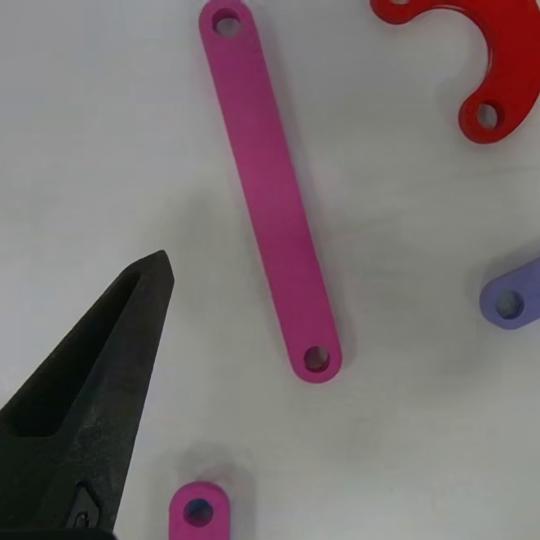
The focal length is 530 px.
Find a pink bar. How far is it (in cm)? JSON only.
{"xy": [234, 55], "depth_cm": 16.9}
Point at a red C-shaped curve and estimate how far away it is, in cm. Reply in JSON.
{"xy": [506, 95], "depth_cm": 17.6}
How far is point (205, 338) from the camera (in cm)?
18.0
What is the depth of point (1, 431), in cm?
7.4
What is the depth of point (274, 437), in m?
0.183
